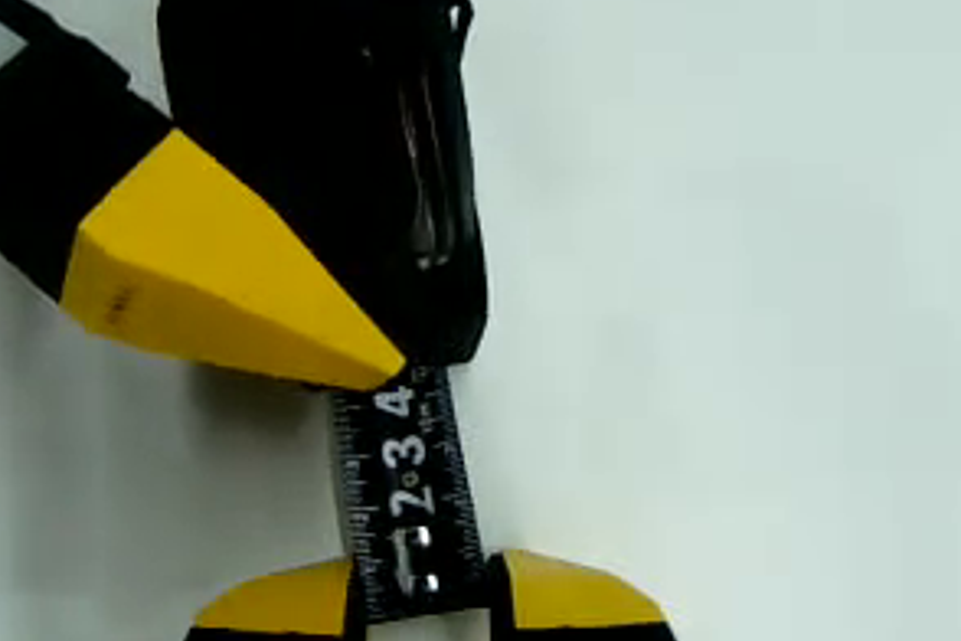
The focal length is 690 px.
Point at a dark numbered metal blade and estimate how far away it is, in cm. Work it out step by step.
Location: (406, 505)
Edge pixels: (342, 508), (467, 481)
Apparent size = sqrt((467 - 342)^2 + (508 - 481)^2) = 128 px
Physical size ≈ 2.2 cm
Distance from the camera = focal length * physical size / apparent size = 690 * 2.2 / 128 = 11.9 cm
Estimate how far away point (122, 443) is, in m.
0.138
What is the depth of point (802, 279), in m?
0.144
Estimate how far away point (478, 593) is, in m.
0.109
